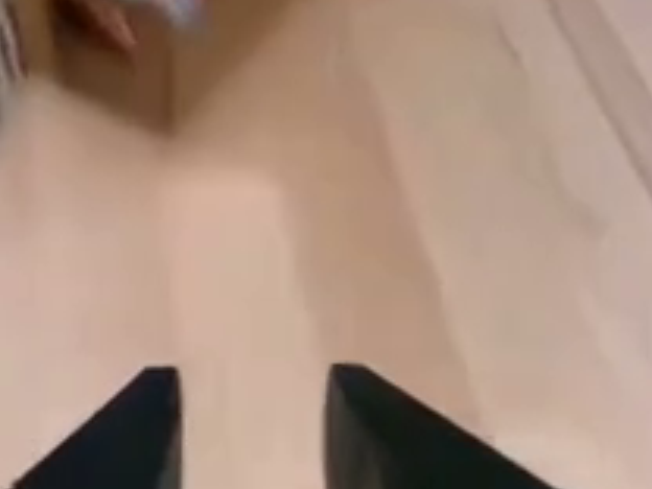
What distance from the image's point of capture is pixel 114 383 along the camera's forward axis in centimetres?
33.6

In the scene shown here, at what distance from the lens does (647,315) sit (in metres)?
0.380

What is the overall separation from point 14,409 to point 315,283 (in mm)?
116

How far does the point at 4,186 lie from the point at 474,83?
20.3 centimetres

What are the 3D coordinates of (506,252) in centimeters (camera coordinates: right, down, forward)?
(6.4, 0.3, 39.0)

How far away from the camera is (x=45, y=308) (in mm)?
351

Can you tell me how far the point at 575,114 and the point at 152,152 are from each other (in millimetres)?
176

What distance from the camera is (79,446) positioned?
8.1 cm

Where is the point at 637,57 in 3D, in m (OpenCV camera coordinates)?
(0.132, -0.081, 0.468)

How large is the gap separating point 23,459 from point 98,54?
0.538 ft

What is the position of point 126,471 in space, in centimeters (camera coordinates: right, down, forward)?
(-1.5, 1.7, 7.6)

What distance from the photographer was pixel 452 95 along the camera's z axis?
0.441 m

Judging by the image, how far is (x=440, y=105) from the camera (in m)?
0.436

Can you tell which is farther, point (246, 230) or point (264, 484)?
point (246, 230)

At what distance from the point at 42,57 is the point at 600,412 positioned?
25.2 centimetres

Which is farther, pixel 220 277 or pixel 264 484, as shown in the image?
pixel 220 277

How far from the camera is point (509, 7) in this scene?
481 millimetres

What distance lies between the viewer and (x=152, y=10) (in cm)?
37.0

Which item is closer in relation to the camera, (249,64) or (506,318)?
(506,318)

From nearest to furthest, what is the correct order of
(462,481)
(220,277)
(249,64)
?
(462,481) < (220,277) < (249,64)

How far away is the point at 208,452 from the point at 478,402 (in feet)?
0.299

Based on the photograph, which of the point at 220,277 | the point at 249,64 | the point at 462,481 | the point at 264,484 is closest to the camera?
the point at 462,481

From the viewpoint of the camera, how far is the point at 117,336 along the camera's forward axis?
1.140 ft
